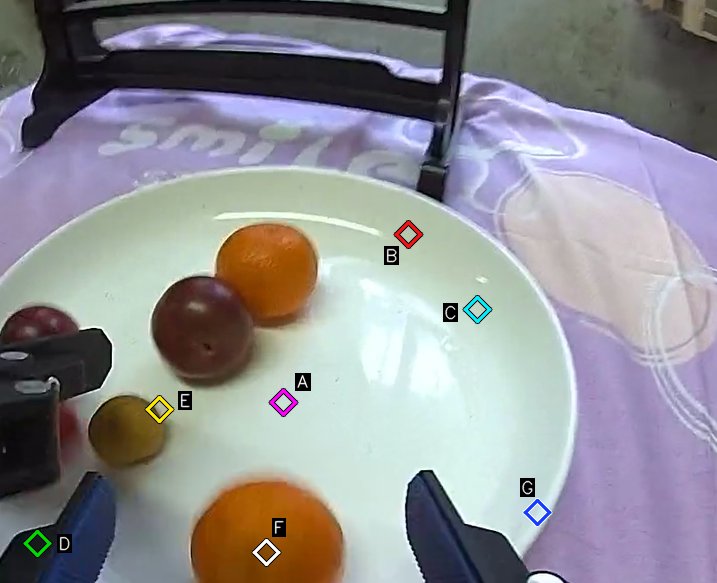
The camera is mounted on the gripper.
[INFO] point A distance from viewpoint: 20.9 centimeters.
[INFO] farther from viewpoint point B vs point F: Point B.
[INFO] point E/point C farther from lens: Point C.
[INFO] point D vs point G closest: Point D.
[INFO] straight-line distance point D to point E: 12.8 centimeters.
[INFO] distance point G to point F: 8.3 centimeters.
